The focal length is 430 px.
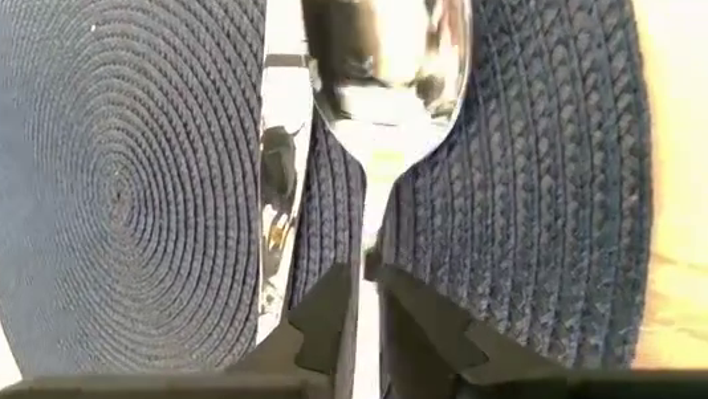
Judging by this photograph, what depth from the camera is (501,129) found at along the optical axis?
10.2cm

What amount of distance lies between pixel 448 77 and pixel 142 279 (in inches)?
6.54

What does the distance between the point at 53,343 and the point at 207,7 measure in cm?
24.2

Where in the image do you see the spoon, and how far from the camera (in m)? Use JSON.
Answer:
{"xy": [383, 37], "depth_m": 0.102}

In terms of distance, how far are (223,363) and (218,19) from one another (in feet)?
0.425

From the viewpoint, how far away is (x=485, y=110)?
0.103 m

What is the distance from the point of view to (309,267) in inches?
5.35

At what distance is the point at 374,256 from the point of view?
0.122 meters

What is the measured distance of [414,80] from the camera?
0.102m

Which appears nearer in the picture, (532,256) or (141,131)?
(532,256)

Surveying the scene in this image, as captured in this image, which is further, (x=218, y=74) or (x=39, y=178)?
(x=39, y=178)

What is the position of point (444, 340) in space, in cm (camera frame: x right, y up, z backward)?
(1.4, -2.2, -6.8)

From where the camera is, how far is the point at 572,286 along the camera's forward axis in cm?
9.8

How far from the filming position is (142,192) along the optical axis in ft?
0.609

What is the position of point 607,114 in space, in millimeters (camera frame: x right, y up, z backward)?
(52, 17, -91)

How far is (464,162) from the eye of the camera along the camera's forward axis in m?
0.107

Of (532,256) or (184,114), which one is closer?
(532,256)

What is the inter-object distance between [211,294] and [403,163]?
0.101 meters
